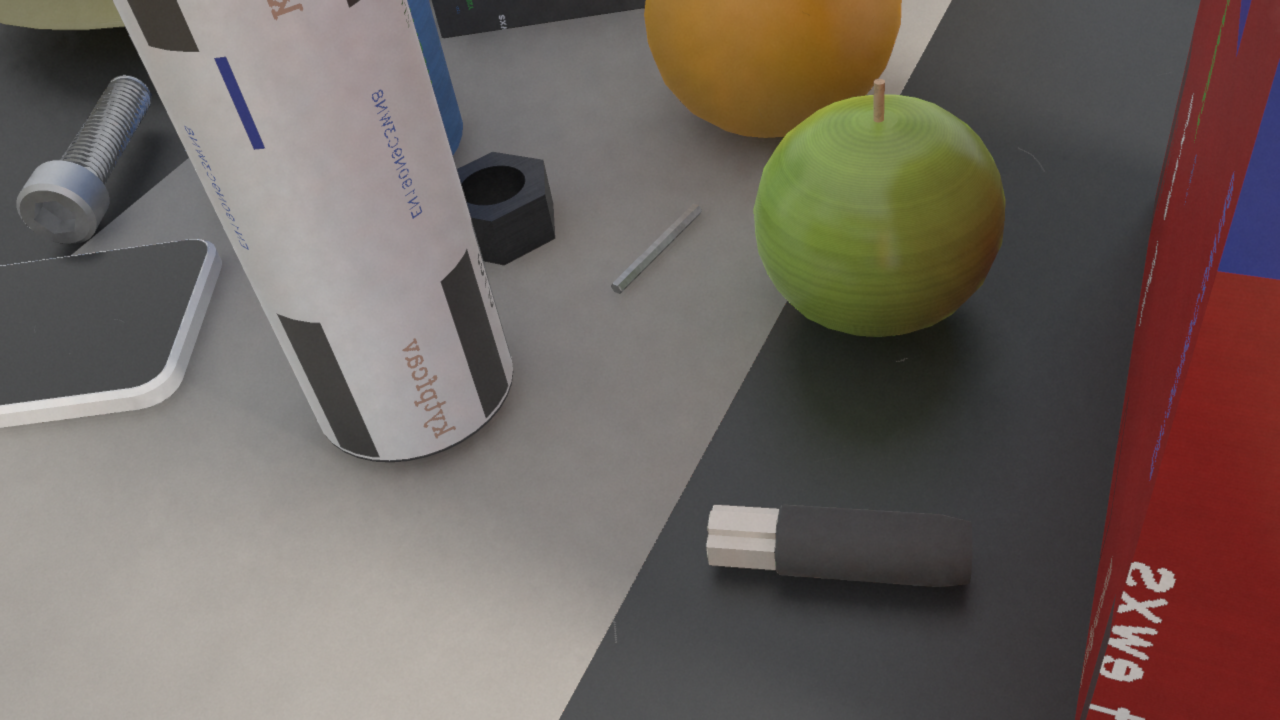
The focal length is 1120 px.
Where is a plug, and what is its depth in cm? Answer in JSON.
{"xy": [843, 544], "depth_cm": 23.5}
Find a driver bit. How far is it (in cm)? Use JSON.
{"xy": [656, 249], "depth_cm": 32.9}
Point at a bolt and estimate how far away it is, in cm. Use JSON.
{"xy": [83, 171], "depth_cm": 37.0}
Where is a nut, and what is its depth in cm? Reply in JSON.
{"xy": [512, 217], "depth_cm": 33.0}
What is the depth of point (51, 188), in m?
0.360
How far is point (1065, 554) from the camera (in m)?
0.241
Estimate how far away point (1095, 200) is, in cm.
32.4
